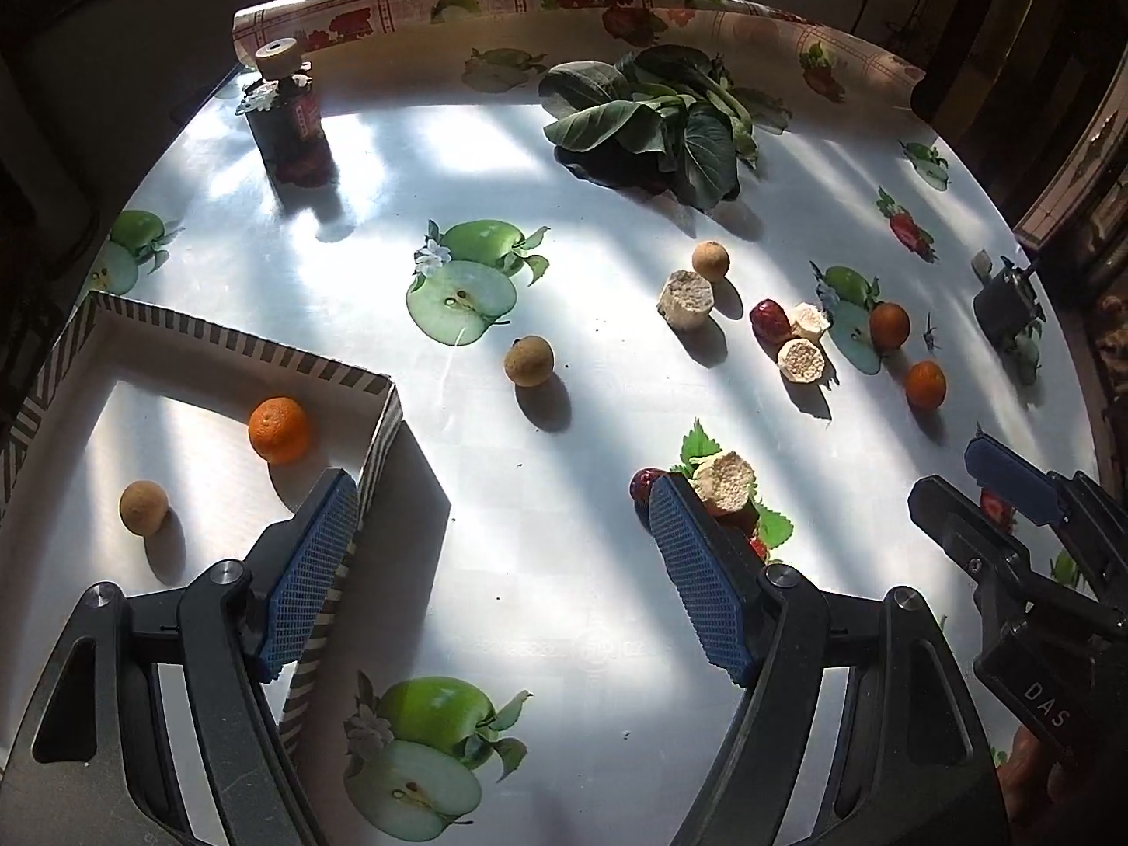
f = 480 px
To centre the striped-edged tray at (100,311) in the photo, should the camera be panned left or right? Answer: left
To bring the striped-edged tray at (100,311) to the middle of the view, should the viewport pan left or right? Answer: left
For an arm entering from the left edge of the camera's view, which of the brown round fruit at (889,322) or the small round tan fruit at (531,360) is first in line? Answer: the small round tan fruit
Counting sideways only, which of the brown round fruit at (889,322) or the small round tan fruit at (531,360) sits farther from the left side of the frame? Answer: the brown round fruit
